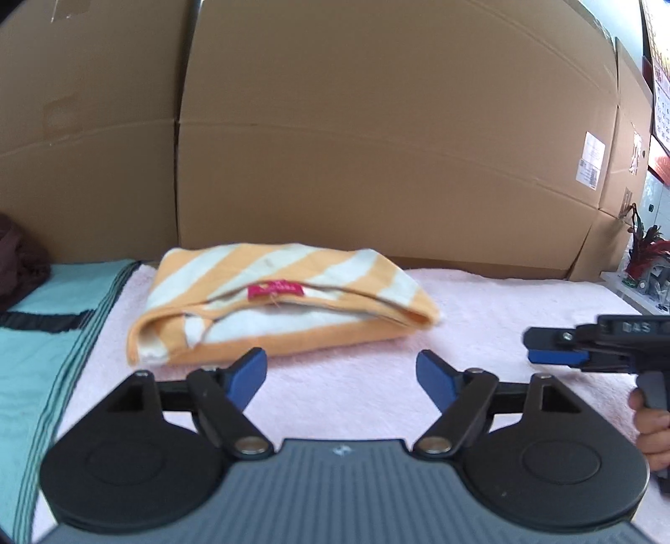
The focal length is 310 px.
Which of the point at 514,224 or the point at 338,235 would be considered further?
the point at 514,224

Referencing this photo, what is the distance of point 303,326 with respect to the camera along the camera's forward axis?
0.221m

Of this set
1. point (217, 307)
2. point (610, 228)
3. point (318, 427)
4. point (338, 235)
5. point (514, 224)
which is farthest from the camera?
point (610, 228)

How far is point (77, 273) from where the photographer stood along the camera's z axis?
0.285 m

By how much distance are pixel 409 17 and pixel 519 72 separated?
16.4cm

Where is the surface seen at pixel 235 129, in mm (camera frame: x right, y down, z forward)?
(-106, -144, 265)

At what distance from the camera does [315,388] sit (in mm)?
204

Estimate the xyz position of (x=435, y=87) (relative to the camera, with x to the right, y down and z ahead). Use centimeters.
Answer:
(9.9, -21.0, 28.6)

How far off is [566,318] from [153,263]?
1.771ft

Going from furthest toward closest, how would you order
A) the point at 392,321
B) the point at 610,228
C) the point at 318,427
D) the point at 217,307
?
the point at 610,228
the point at 392,321
the point at 217,307
the point at 318,427

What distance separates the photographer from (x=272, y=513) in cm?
4.2

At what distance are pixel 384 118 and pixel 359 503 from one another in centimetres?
32.6

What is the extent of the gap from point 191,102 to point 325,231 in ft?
0.666

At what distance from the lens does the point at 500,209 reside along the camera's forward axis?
1.268ft

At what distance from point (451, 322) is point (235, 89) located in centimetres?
31.5

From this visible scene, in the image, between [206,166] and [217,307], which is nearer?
[217,307]

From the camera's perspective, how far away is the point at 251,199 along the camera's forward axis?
1.006ft

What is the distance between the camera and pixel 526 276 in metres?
0.476

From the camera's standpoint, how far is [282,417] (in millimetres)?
178

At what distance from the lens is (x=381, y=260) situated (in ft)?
1.013

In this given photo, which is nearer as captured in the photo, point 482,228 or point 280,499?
point 280,499

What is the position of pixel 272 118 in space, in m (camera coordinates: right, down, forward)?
(-0.070, -0.155, 0.269)

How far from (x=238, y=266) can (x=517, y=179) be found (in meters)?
0.368
